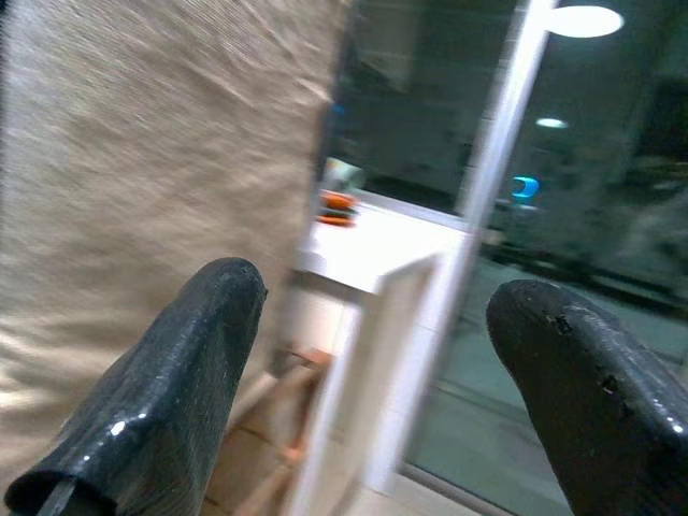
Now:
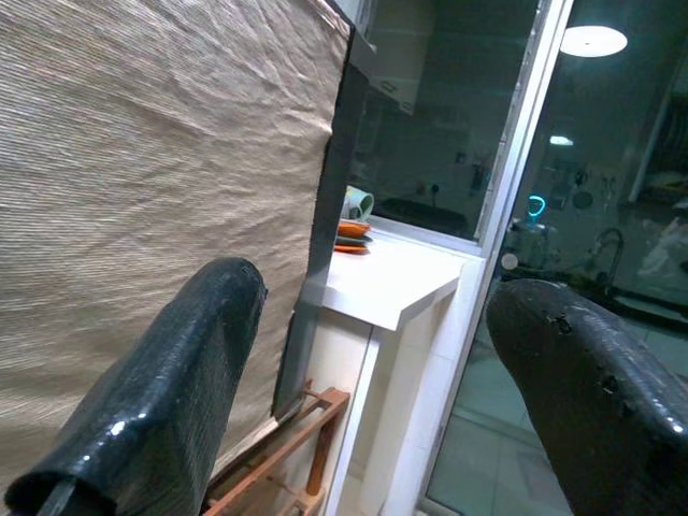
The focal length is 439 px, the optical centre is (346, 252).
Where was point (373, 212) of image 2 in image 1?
[362, 187]
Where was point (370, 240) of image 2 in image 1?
[356, 213]
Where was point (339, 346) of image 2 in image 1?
[322, 309]
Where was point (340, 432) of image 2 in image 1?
[322, 392]
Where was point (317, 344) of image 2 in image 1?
[302, 307]
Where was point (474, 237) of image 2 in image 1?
[459, 212]
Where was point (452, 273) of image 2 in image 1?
[435, 246]
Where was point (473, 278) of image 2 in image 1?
[456, 252]
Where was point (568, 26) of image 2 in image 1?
[557, 6]
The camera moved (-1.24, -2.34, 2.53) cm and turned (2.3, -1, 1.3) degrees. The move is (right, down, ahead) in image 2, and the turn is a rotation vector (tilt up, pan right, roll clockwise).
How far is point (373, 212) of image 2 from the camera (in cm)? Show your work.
In image 1: (362, 187)
Lens distortion: small
Corrected for the turn = (362, 187) rotated by (-2.3, 1, -1.3) degrees = (368, 204)
Disparity in y = 204 - 212 = -8 px, too small to triangulate
Depth by eye ≈ 120.7 cm
